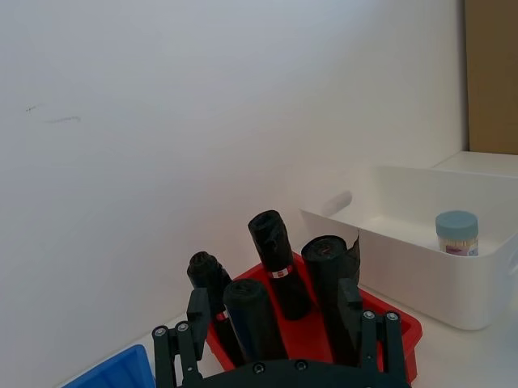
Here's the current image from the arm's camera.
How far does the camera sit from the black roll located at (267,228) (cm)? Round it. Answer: 39 centimetres
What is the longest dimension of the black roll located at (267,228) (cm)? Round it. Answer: 16 centimetres
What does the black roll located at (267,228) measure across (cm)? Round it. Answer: 4 centimetres
